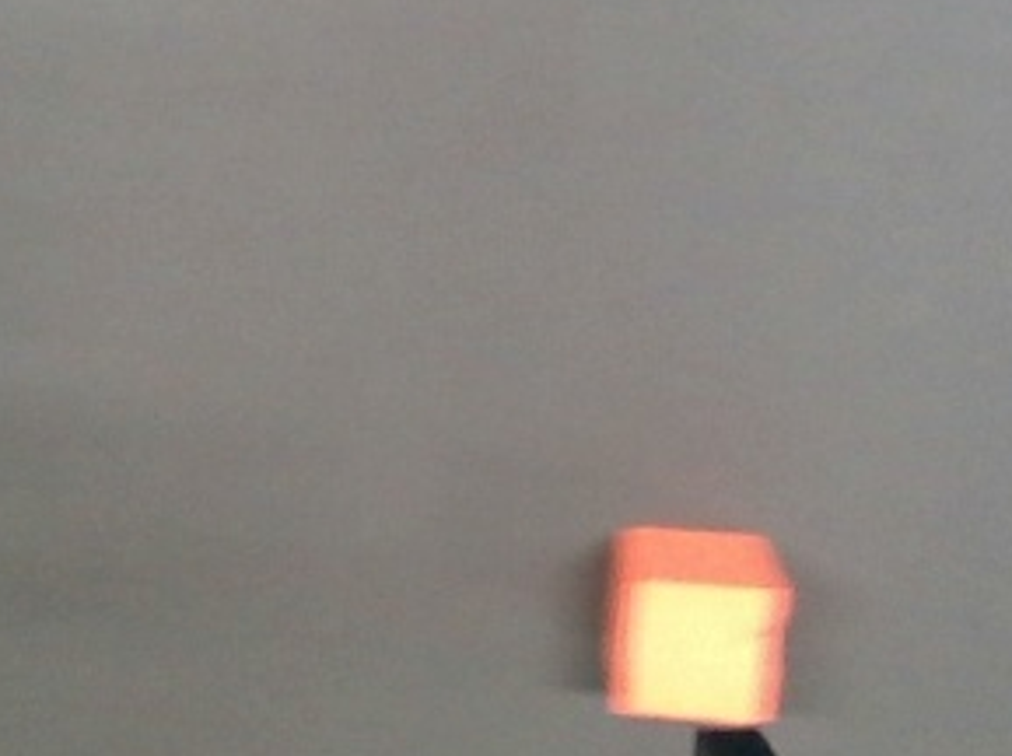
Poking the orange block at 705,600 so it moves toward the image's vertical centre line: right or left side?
right
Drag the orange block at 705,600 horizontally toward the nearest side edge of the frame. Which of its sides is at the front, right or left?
right
